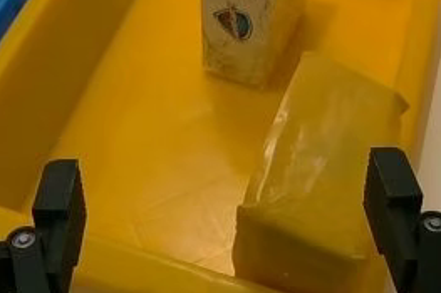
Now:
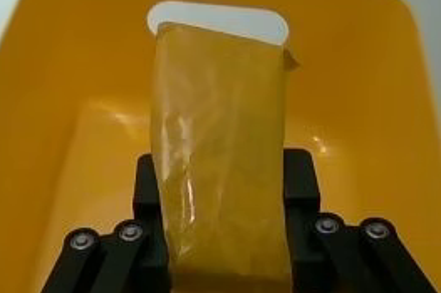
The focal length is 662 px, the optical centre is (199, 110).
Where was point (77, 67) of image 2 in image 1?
out of view
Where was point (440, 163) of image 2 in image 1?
out of view
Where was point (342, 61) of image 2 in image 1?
out of view
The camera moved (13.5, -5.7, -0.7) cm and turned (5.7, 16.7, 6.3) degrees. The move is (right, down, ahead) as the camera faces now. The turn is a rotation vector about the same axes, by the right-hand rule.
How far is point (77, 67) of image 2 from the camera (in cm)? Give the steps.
Match in image 1: out of view, so can't triangulate
Estimated depth: about 39.6 cm
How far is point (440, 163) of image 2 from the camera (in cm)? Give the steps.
Match in image 1: out of view, so can't triangulate
Estimated depth: about 27.6 cm
